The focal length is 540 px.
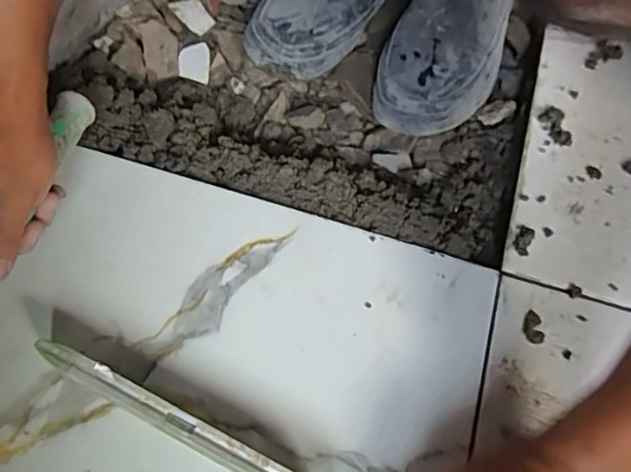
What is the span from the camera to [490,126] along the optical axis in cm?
56.2

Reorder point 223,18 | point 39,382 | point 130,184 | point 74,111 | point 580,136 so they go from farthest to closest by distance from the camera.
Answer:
point 223,18
point 580,136
point 130,184
point 74,111
point 39,382

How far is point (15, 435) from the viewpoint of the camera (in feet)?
1.128

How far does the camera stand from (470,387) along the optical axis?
41.2cm

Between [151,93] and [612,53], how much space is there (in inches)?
17.02

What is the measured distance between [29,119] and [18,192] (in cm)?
4.7

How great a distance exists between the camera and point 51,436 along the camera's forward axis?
0.347 m

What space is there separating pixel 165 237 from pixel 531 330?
29.3 centimetres

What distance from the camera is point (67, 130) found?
0.399 m

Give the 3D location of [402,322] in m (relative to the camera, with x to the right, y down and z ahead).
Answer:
(0.064, 0.067, 0.424)

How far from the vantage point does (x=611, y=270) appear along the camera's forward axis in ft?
1.561

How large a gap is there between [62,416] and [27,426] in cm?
2.5

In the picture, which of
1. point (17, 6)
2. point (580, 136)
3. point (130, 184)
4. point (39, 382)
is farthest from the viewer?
point (580, 136)

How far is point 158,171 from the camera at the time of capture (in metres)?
0.459

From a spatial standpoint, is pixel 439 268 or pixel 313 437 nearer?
pixel 313 437

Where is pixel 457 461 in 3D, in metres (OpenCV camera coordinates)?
(0.096, 0.157, 0.385)

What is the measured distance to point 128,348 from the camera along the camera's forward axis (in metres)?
0.382

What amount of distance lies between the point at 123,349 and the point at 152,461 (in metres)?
0.083

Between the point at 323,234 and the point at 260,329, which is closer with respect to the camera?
the point at 260,329

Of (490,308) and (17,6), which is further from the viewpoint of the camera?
(490,308)

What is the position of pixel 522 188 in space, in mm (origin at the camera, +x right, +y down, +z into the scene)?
(171, -37, 499)

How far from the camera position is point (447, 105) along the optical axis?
53.0 centimetres

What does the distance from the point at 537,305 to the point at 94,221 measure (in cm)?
35.7
